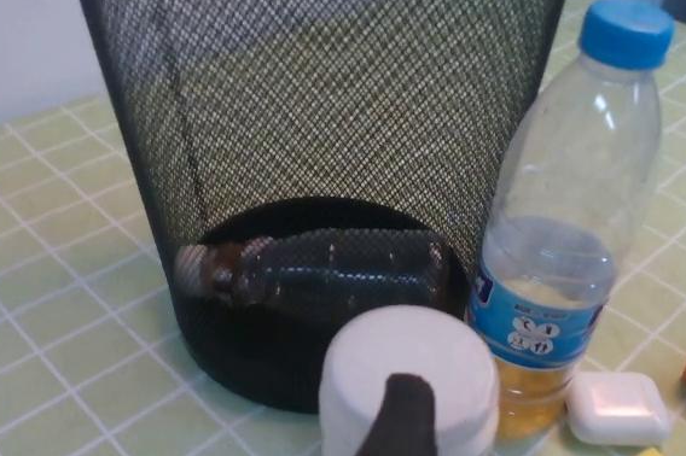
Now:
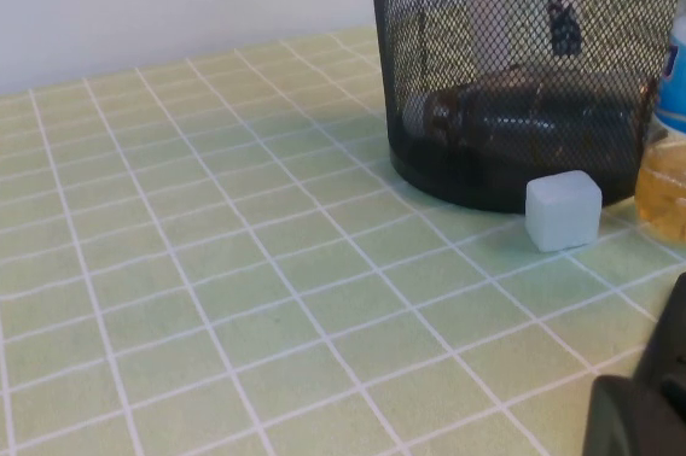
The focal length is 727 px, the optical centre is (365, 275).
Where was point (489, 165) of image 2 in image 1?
[302, 372]
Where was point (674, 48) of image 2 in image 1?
[488, 281]
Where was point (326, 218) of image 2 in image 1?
[117, 452]
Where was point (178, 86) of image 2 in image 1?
out of view
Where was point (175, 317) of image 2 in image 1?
out of view
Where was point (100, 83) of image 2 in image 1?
out of view
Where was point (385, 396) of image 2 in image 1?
out of view
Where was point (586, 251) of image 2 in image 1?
out of view
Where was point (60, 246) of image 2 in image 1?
out of view
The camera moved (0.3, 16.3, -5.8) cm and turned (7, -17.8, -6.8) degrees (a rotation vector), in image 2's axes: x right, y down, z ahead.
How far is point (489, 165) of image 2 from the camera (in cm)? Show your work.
In image 1: (302, 372)
Lens distortion: small
Without the rotation = (302, 372) rotated by (-7, 17.8, 6.8) degrees = (515, 473)
Shift in y = 473 - 165 = 308 px
Pixels from centre = 473 - 275 = 198 px
Depth = (focal length * move down - pixels from centre * move ahead) / shift = (727 * 16.3 - 198 * (-5.8)) / 308 = (11850.1 - (-1148.4)) / 308 = 12998.5 / 308 = 42.2 cm
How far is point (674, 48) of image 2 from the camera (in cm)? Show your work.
In image 1: (488, 281)
Lens distortion: small
Without the rotation = (488, 281) rotated by (-7, 17.8, 6.8) degrees = (737, 408)
Shift in y = 408 - 48 = 360 px
Pixels from centre = 408 - 275 = 133 px
Depth = (focal length * move down - pixels from centre * move ahead) / shift = (727 * 16.3 - 133 * (-5.8)) / 360 = (11850.1 - (-771.4)) / 360 = 12621.5 / 360 = 35.1 cm
